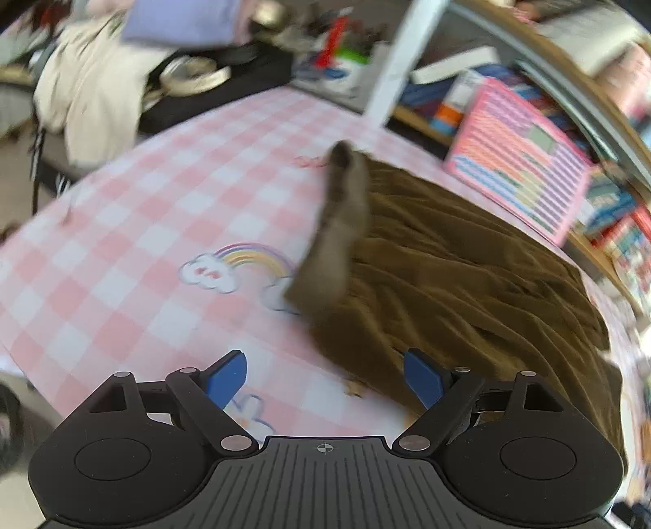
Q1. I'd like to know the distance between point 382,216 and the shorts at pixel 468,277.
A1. About 10 cm, straight-line.

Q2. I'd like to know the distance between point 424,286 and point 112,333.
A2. About 22 cm, straight-line.

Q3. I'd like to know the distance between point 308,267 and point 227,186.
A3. About 13 cm, straight-line.

